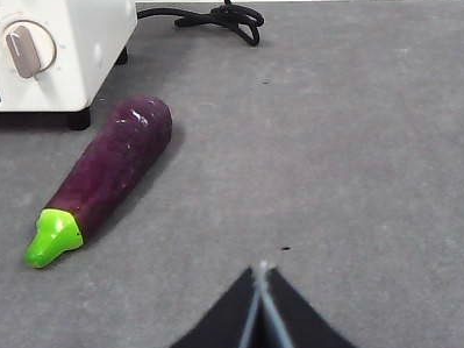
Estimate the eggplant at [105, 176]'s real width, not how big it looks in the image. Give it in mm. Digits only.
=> 37
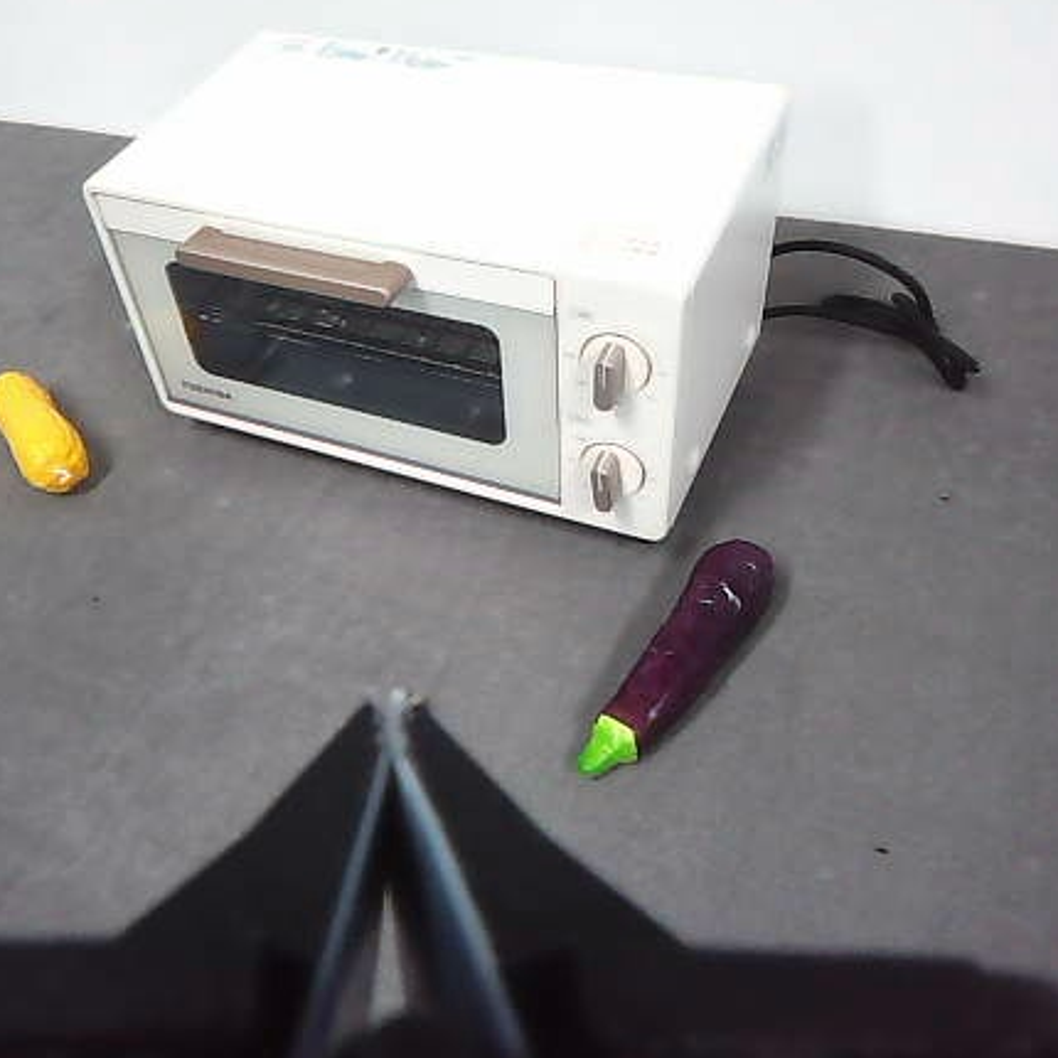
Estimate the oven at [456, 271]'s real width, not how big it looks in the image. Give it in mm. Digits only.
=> 264
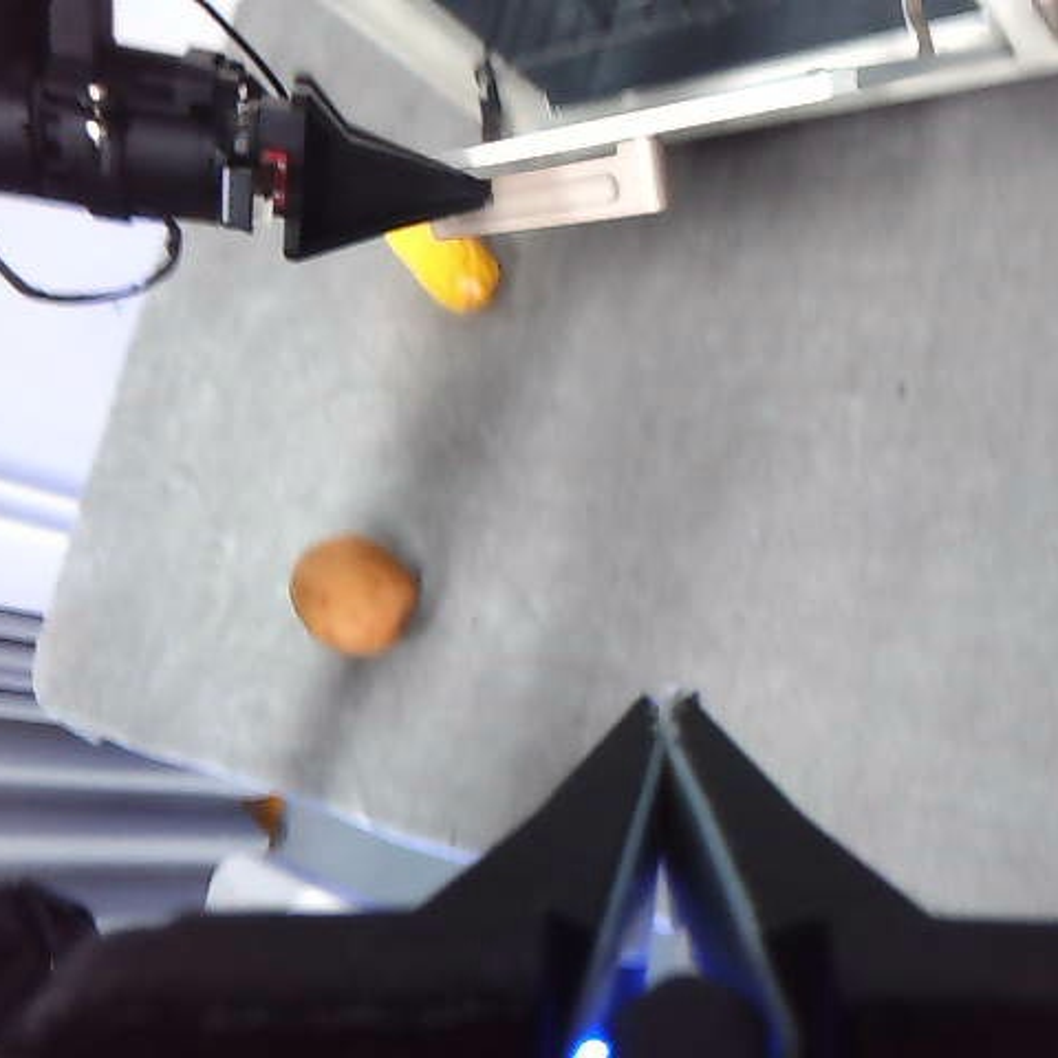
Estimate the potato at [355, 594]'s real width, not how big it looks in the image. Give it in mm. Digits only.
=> 78
